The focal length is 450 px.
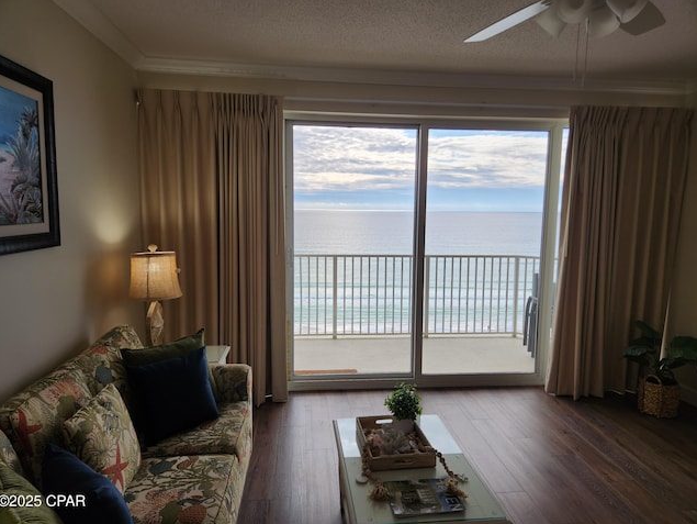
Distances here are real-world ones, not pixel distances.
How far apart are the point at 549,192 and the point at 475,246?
0.85 metres

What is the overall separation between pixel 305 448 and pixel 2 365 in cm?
181

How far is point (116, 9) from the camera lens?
8.17 feet

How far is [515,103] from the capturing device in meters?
3.72

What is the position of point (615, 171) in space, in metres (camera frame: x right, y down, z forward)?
(2.20, -0.74, 3.71)

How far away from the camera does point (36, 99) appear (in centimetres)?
202

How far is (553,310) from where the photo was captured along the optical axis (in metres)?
3.92

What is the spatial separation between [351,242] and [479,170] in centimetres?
140

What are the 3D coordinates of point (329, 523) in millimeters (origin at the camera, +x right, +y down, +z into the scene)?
(-93, 1307, 2254)

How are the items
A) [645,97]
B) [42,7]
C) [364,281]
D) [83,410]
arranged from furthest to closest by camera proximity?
[364,281], [645,97], [42,7], [83,410]

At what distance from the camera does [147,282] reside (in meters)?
2.81

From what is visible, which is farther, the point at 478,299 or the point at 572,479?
the point at 478,299

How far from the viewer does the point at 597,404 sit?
377cm

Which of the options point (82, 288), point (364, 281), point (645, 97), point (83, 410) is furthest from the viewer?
point (364, 281)

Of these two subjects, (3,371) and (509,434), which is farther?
(509,434)

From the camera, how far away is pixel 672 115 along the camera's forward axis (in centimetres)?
373

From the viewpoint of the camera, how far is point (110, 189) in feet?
9.42

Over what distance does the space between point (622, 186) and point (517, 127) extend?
987 mm

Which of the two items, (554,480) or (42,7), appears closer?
(42,7)

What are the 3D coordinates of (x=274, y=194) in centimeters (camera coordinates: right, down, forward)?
(-58, -53, 354)

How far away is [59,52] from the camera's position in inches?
88.6

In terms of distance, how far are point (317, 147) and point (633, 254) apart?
2829mm

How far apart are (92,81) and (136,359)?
163 centimetres
